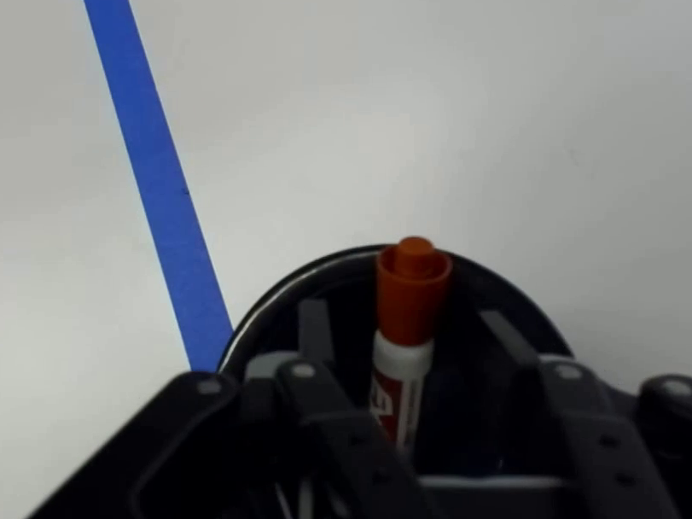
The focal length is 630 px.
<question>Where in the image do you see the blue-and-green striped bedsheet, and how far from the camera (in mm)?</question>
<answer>I don't see any blue-and-green striped bedsheet in this image.</answer>
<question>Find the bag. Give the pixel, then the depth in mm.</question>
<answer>I can't see the bag here.</answer>
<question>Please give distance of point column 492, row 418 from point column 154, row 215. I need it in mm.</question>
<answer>About 200 mm apart.</answer>
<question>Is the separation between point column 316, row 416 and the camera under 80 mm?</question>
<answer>no</answer>
